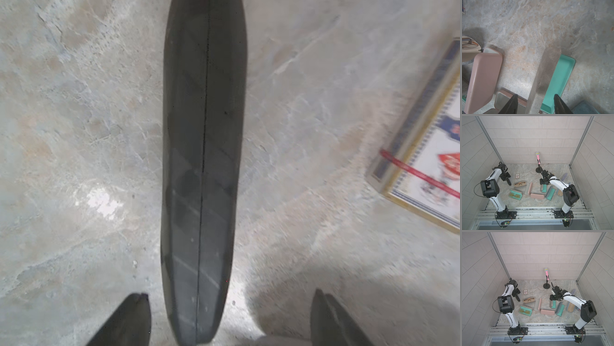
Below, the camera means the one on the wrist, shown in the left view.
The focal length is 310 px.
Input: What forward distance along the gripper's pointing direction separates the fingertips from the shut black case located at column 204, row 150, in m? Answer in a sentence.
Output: The along-axis distance from the fingertips to the shut black case located at column 204, row 150 works out to 0.050 m.
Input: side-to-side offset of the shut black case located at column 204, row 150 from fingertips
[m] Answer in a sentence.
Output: The horizontal offset in the image from the tool tip to the shut black case located at column 204, row 150 is 0.011 m to the left.
